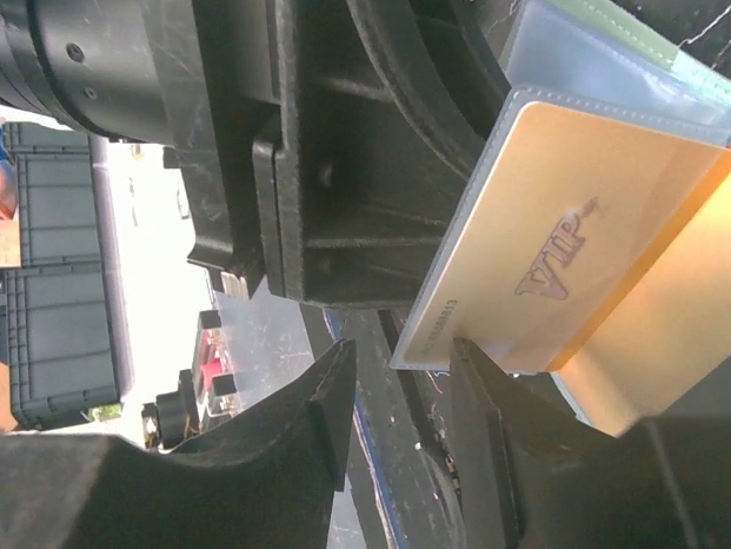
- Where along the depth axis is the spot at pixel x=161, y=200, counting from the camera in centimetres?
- 93.8 cm
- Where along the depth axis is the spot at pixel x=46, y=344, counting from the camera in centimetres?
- 210.8 cm
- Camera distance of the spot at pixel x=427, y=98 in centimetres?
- 9.7 cm
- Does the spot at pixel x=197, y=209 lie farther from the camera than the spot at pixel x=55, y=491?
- yes
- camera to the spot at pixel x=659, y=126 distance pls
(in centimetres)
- 10.0 cm
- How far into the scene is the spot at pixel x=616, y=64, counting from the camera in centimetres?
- 13.4 cm
